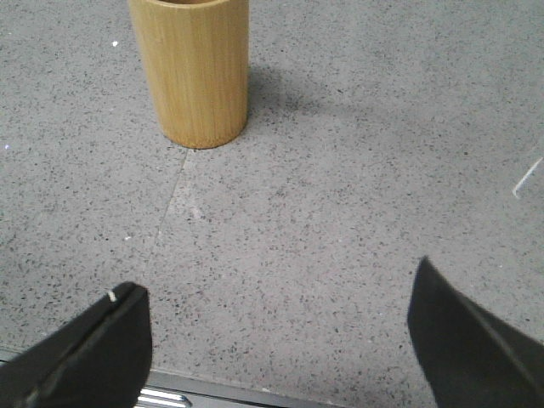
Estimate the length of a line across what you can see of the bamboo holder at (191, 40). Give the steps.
True size ~ 7.5 cm
Opposite edges: (146, 74), (247, 74)
Size in pixels = 247 - 146 = 101 px
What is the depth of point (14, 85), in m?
0.390
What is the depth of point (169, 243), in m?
0.308
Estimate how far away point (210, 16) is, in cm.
25.7
